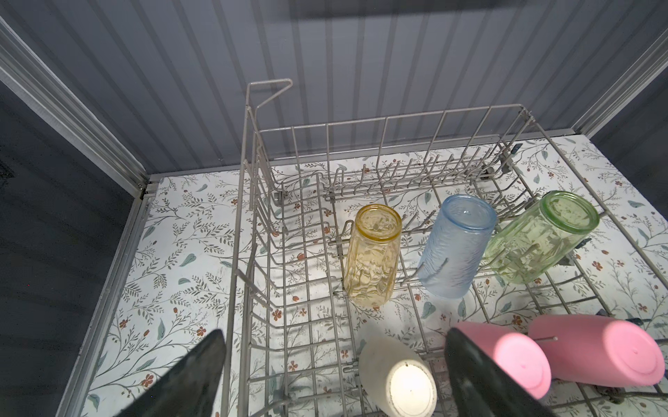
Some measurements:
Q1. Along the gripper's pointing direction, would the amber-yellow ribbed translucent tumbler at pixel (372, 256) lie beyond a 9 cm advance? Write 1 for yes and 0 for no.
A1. 1

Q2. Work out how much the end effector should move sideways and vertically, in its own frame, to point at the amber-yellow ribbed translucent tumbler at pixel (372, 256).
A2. 2.0 in to the right, then 3.9 in down

